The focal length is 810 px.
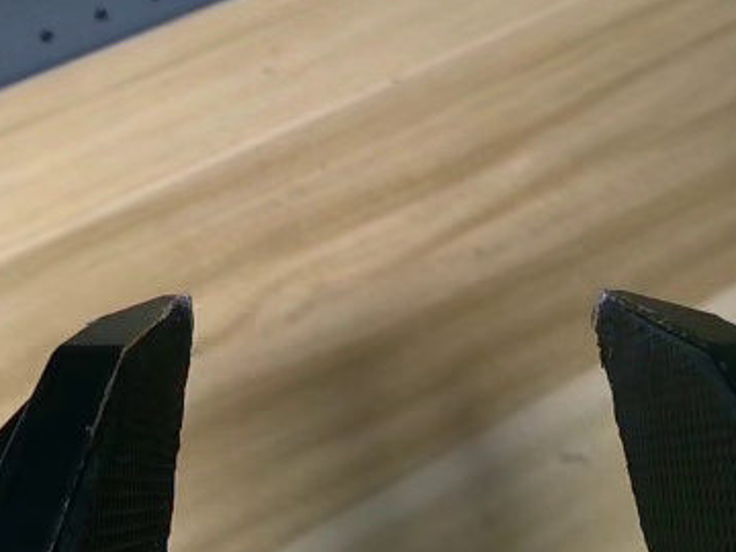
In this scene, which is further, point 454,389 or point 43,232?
point 43,232

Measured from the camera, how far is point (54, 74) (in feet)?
1.090

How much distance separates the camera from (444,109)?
0.937 ft

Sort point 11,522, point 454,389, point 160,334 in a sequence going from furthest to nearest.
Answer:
point 454,389 > point 160,334 > point 11,522

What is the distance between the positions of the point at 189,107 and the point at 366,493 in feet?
0.566

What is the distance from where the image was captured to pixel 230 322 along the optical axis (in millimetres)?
236

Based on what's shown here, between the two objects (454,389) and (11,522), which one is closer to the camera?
(11,522)

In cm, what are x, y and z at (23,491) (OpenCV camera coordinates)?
(-2.8, 1.7, 6.4)

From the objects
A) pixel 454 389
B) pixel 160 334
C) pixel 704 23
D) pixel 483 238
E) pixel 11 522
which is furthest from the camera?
pixel 704 23

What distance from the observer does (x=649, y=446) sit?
94 millimetres

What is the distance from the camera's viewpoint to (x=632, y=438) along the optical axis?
99mm

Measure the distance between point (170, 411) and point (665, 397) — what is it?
0.056 m

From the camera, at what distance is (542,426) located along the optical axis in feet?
0.670

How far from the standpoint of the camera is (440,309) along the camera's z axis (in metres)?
0.231

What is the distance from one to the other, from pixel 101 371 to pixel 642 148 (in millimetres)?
224

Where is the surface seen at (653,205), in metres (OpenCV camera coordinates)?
(0.086, -0.021, 0.247)

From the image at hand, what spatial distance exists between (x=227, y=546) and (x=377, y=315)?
0.248 ft

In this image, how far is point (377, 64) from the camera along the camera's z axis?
1.008 ft

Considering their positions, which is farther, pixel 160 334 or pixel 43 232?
pixel 43 232

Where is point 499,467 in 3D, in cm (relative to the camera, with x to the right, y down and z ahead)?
(3.2, 4.6, 19.9)

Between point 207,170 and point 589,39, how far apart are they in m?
0.149

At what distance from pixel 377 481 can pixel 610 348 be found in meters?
0.105

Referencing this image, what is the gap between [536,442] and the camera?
0.202 m
